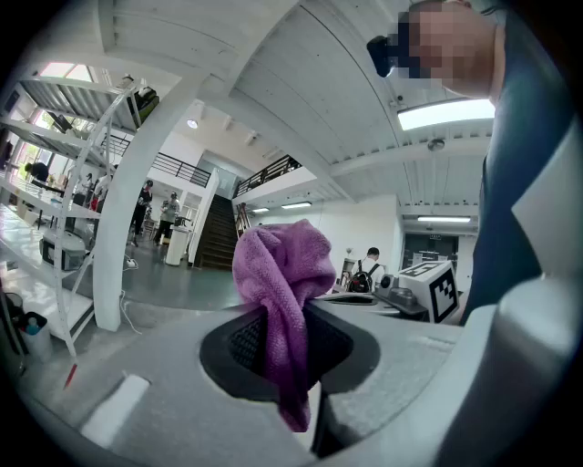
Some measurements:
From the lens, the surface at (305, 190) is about 3621 millimetres away.
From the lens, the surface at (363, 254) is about 2716 millimetres away.
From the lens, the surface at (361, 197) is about 3079 millimetres away.
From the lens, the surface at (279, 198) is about 4615 millimetres away.
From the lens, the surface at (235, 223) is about 5222 millimetres away.
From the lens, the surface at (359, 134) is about 1540 millimetres away.
